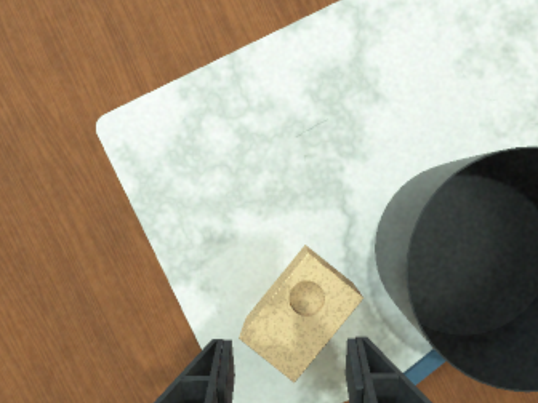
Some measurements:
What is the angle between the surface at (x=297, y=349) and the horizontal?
0°
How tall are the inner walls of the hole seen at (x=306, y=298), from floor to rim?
0.007 meters
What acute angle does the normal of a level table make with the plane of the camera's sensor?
88°
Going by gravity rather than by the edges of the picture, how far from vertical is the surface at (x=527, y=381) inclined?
0°
